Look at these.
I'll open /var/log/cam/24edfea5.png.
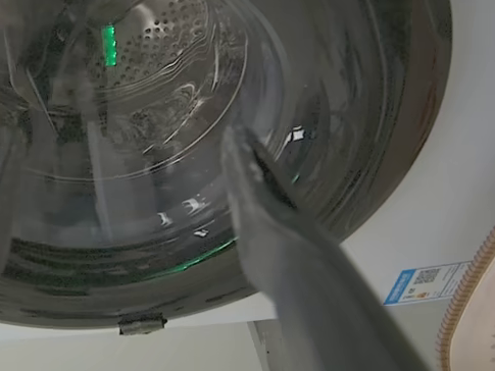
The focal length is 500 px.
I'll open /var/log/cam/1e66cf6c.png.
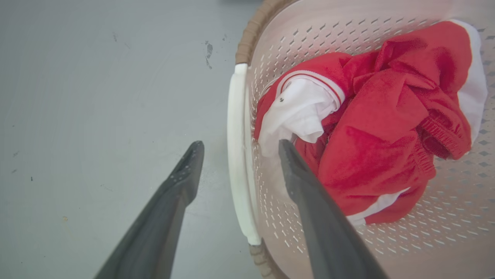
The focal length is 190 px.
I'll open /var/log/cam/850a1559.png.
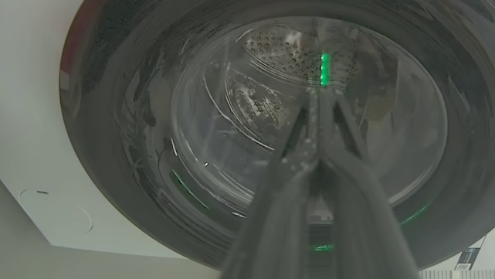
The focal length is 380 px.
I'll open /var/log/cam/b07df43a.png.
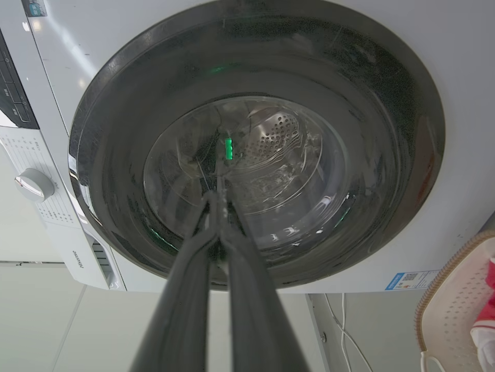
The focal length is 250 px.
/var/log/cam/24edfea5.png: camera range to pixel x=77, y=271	489 mm
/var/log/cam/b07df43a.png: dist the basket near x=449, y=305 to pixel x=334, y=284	198 mm
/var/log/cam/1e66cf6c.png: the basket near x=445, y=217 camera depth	215 mm
